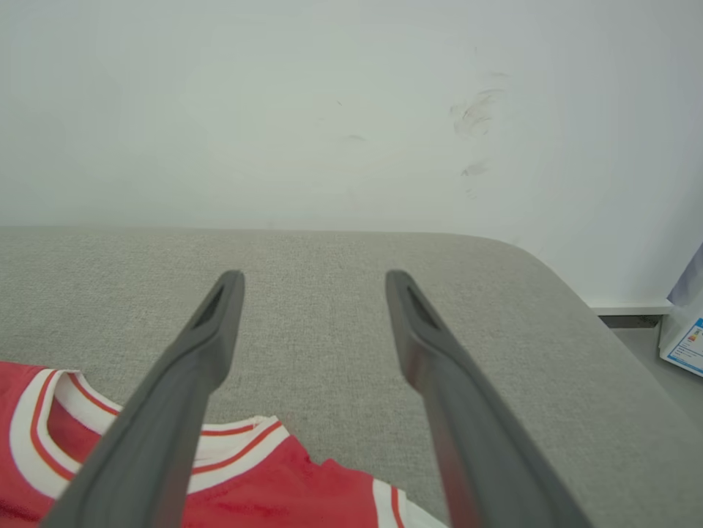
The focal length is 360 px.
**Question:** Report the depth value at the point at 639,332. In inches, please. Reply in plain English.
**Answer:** Along the camera's viewing axis, the point at 639,332 is 34.5 inches out.

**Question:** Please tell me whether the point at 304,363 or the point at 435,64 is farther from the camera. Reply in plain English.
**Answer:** Checking the point at 304,363 against the point at 435,64, the farther from the camera turns out to be the point at 435,64.

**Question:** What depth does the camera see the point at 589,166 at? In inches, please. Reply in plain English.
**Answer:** The point at 589,166 lies at roughly 25.8 inches from the camera.

